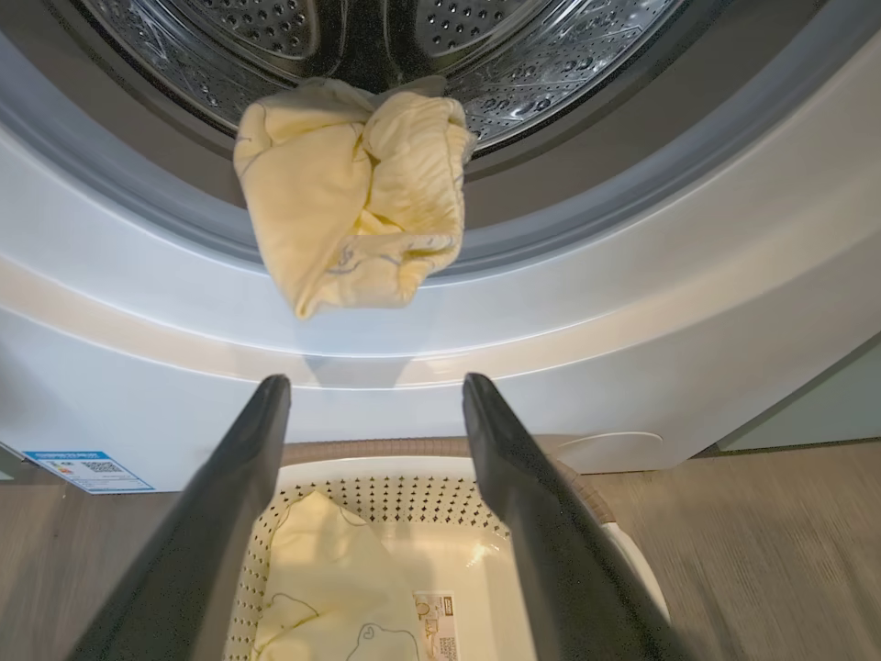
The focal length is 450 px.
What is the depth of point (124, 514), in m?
0.480
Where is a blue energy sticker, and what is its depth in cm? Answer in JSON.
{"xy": [93, 471], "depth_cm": 40.3}
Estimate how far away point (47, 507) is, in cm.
48.7
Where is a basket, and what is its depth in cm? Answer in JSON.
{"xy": [395, 480], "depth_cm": 39.2}
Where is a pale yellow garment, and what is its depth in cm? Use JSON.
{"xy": [350, 157], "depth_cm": 22.2}
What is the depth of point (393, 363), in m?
0.291
